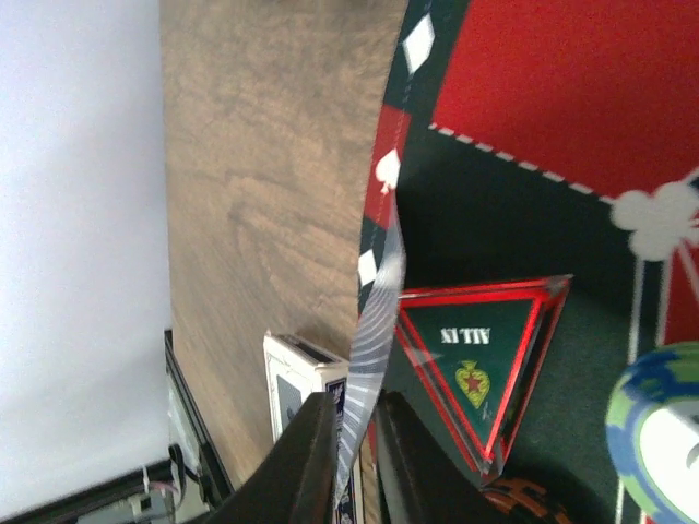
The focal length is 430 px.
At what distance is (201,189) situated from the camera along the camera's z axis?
0.369 metres

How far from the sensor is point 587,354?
10.4 centimetres

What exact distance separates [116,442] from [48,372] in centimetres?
18.7

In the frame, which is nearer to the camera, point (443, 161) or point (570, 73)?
point (570, 73)

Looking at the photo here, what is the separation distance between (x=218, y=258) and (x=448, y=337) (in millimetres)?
259

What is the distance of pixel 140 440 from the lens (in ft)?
2.319

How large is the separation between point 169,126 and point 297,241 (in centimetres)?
28.0

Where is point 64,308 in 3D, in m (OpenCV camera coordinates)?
(-0.359, 0.059, 0.536)

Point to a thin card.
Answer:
(377,317)

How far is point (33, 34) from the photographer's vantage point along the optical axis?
15.86 inches

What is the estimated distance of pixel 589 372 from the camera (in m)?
0.104

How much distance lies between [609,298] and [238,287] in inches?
10.47

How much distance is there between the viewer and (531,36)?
10.5cm

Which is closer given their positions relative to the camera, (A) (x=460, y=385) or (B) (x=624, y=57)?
(B) (x=624, y=57)

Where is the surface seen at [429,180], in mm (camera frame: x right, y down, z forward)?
(27, -27, 140)

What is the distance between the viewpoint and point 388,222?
0.528 ft

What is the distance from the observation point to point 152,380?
0.663m

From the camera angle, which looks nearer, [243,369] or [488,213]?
[488,213]
